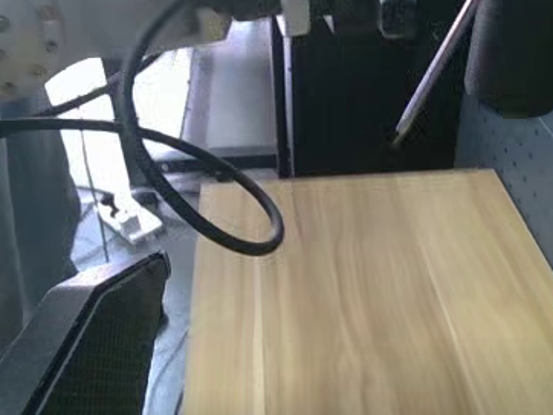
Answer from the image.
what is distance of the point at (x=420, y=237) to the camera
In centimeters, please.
50.9 centimeters.

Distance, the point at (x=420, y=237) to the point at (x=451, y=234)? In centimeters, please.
2.8 centimeters.

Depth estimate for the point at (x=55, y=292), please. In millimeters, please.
84 millimeters.

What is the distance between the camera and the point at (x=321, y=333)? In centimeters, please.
42.6 centimeters.

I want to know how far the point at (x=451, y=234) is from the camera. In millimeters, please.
511 millimeters.

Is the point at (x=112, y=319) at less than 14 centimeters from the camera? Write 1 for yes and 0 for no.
1

